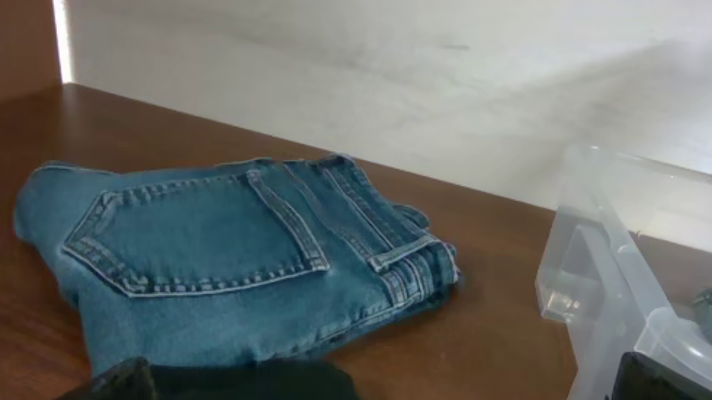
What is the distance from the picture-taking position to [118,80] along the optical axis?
2.272 feet

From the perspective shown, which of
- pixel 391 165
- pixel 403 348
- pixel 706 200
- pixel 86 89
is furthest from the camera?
pixel 86 89

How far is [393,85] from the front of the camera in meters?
0.59

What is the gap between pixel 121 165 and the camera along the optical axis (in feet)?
1.73

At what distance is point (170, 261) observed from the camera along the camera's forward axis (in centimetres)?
30.4

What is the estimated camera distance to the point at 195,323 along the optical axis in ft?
0.90

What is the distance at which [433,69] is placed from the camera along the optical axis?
57.4 cm

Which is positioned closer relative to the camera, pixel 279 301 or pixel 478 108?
pixel 279 301

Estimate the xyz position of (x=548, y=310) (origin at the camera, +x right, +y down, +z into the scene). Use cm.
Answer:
(17.1, 9.8, 40.5)

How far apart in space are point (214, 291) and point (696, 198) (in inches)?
15.63

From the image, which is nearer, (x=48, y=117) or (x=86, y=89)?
(x=48, y=117)

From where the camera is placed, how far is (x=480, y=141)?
59.4cm

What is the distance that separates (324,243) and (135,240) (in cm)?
12.6

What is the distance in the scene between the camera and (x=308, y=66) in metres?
0.61

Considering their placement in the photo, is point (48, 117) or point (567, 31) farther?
point (48, 117)

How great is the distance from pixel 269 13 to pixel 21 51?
1.065ft

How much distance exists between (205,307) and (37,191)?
0.18m

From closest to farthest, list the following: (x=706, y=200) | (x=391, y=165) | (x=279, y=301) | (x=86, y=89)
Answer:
1. (x=279, y=301)
2. (x=706, y=200)
3. (x=391, y=165)
4. (x=86, y=89)

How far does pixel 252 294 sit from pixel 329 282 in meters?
0.05

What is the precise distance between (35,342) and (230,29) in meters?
0.44

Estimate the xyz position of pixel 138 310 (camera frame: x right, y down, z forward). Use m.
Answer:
(-0.121, 0.062, 0.269)

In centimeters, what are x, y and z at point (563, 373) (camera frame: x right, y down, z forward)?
(16.0, 13.3, 34.8)

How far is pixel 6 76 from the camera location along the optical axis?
62.4cm
